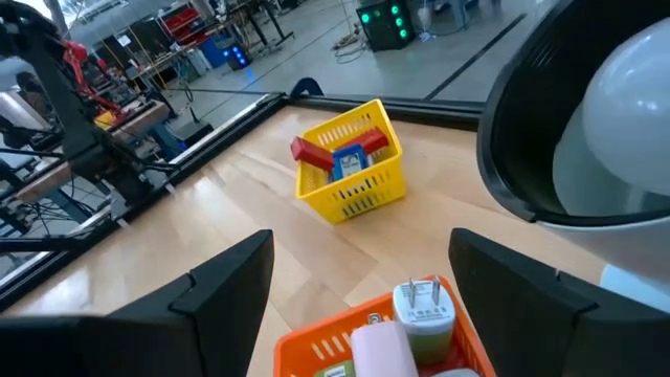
remaining end effector advance to the white round roll at pixel (628, 136) - 0.5 inches
nearest to gripper (the white plug-like block at pixel (421, 305) | the yellow bin at pixel (349, 165)) - the white plug-like block
lateral gap from the gripper to the white round roll at pixel (628, 136) - right: 3.3 inches
gripper-frame vertical shift to the white round roll at pixel (628, 136) - up: 1.3 inches
